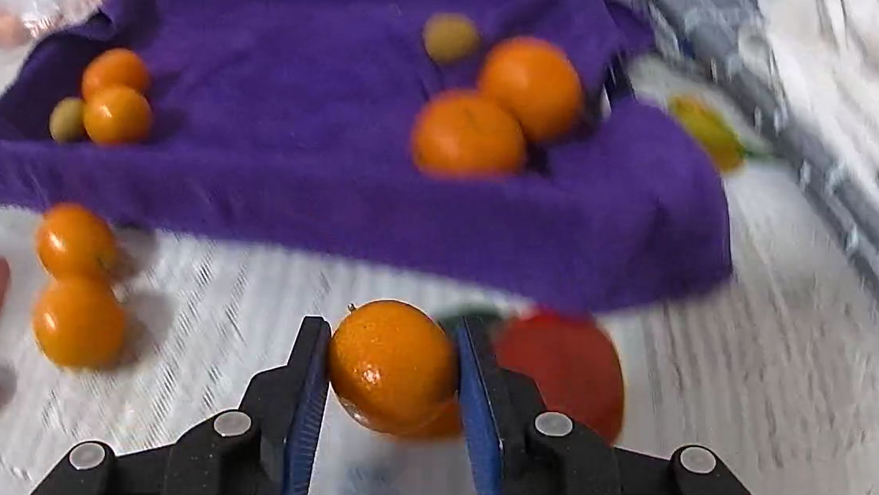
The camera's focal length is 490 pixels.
Would the grey checked cloth at pixel (700,8) have to move rightward in the picture to reach its centre? Answer in JSON.
=> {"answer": "no"}
Would pulling the purple towel at pixel (297,76) to the right bring it closer to the centre of the photo? Answer in JSON.
=> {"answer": "yes"}
To centre the purple towel at pixel (297,76) in view, should the wrist camera pan right or left? Answer in JSON.
=> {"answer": "left"}
